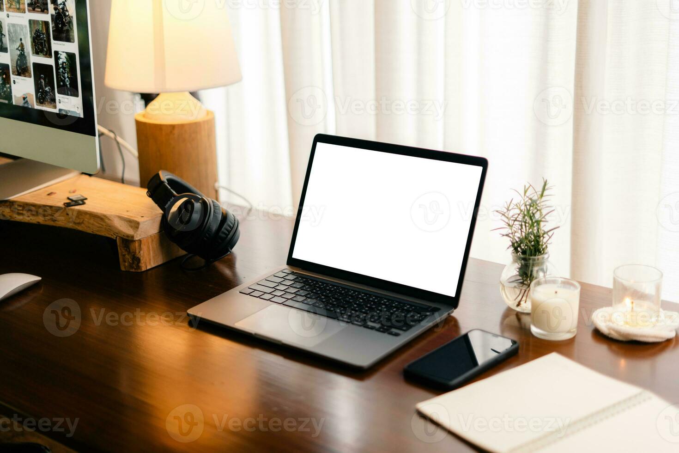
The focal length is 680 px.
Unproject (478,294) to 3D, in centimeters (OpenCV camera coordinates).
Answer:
(22, 11, 106)

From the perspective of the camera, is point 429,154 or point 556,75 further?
point 556,75

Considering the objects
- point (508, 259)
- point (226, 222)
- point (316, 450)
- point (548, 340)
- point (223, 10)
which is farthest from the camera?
point (508, 259)

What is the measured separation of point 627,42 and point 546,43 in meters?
0.18

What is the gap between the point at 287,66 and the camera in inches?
81.3

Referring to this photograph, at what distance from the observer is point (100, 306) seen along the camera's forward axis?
42.1 inches

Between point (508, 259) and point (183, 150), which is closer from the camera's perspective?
point (183, 150)

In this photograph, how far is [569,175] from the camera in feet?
5.34

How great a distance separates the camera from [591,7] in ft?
4.79

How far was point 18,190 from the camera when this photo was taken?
1.36 metres

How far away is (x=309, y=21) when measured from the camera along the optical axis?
1.98m

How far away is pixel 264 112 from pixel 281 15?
0.34m

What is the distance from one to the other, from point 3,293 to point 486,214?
3.84 feet

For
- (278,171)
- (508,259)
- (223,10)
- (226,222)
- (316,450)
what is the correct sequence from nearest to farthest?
(316,450) < (226,222) < (223,10) < (508,259) < (278,171)

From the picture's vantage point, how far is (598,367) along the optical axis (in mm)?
832

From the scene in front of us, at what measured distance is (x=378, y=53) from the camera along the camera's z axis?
1828 millimetres

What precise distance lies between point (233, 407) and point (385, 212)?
0.40 metres

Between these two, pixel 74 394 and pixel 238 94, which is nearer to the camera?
pixel 74 394

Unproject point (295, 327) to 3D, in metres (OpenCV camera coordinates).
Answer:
(-0.06, 0.14, 0.95)

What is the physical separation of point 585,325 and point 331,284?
0.38 meters

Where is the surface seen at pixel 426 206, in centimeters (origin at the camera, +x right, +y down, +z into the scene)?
(13, -3, 100)

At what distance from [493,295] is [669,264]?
2.32 feet

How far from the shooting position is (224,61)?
4.67 ft
